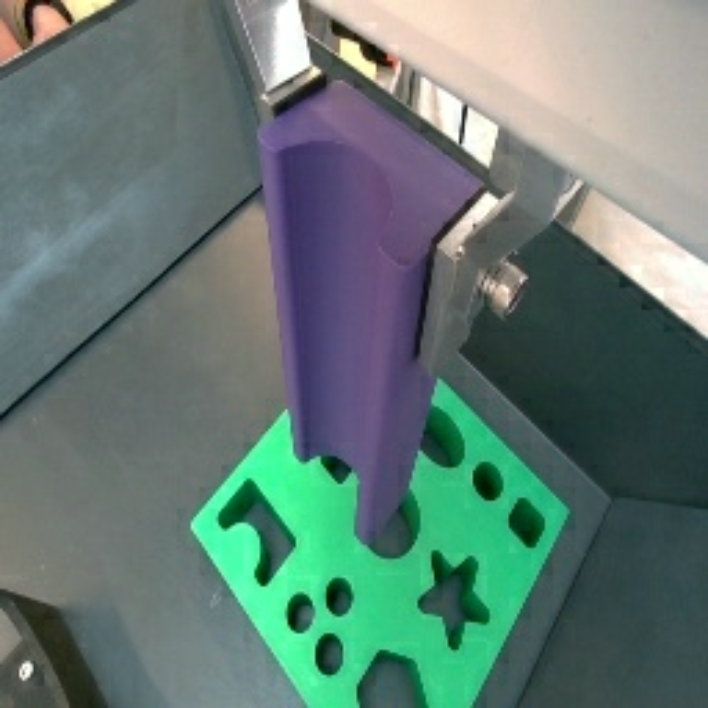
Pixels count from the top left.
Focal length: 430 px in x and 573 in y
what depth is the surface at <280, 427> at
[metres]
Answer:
Roughly 0.395 metres.
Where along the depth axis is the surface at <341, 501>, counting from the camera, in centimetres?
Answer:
Somewhere near 36.9 centimetres.
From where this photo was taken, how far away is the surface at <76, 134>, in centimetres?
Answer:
Its depth is about 46.8 centimetres.
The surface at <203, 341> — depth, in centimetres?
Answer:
It's roughly 48.7 centimetres from the lens.
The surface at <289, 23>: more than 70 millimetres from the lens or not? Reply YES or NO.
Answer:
YES
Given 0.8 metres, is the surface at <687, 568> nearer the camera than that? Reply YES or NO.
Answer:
YES
